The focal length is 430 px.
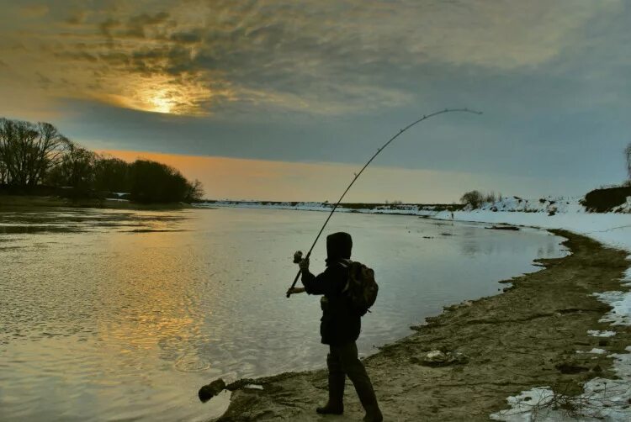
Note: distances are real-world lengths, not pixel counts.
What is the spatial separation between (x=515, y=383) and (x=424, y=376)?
1.20 m

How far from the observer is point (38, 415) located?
5.35 meters

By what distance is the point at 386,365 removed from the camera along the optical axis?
22.6 ft

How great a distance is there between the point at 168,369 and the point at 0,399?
2170mm

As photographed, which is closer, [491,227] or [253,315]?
[253,315]

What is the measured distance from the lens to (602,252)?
2244 centimetres

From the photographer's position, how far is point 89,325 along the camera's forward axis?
358 inches

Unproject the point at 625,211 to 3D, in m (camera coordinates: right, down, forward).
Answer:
(35.46, 0.05, 49.41)

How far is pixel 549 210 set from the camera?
7444cm

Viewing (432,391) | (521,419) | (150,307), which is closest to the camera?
(521,419)

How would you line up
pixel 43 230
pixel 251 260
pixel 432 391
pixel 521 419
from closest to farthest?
1. pixel 521 419
2. pixel 432 391
3. pixel 251 260
4. pixel 43 230

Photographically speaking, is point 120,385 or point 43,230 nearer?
point 120,385

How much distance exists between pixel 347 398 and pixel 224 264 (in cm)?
1408

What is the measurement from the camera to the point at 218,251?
915 inches

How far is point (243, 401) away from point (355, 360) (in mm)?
1881

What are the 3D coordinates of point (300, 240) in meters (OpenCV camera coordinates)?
(-1.13, 2.23, 33.22)

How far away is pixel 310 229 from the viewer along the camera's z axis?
1939 inches

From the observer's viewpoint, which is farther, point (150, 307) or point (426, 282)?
point (426, 282)

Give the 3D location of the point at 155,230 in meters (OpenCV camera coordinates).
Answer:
(-13.09, 1.62, 35.28)

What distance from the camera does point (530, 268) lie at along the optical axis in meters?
19.3

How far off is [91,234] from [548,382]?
2969 cm

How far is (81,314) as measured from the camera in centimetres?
988

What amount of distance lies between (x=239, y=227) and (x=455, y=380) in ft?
140
